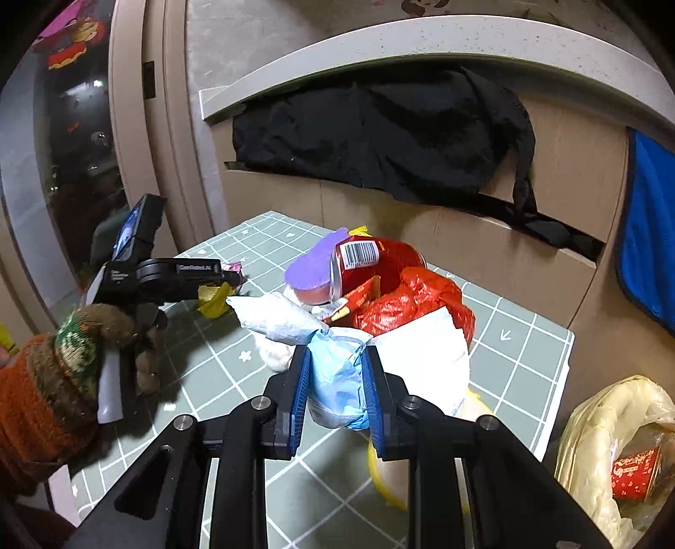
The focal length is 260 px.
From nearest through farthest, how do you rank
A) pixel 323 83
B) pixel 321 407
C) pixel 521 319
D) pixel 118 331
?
pixel 321 407 < pixel 118 331 < pixel 521 319 < pixel 323 83

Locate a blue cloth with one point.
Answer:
[650,237]

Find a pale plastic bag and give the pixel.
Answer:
(612, 444)

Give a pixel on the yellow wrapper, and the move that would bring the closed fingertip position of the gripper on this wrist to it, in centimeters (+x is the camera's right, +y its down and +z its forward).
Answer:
(215,296), offset (-13.8, -2.5, 14.3)

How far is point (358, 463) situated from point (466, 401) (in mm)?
97

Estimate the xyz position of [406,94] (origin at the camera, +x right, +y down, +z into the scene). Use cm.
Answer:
(8.3, -22.7, 23.7)

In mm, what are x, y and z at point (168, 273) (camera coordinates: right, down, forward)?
(-146, -12, 191)

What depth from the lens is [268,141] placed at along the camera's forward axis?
45.9cm

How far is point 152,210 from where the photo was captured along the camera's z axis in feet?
0.659

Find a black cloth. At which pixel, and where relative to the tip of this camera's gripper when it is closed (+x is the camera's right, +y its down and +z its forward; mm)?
[380,135], offset (56, -232, 164)

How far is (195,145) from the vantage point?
0.637 meters

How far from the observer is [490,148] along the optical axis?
0.206 meters

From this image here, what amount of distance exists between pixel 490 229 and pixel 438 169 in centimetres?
9.3

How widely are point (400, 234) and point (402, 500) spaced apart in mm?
330

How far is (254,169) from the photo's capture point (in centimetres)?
58.4

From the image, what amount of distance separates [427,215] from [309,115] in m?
0.248

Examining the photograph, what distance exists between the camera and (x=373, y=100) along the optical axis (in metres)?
0.274

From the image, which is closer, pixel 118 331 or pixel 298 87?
pixel 118 331

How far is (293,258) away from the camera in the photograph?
1.311ft

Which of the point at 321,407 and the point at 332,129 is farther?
the point at 332,129

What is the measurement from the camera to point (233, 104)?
0.484 metres

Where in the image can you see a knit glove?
(85, 334)
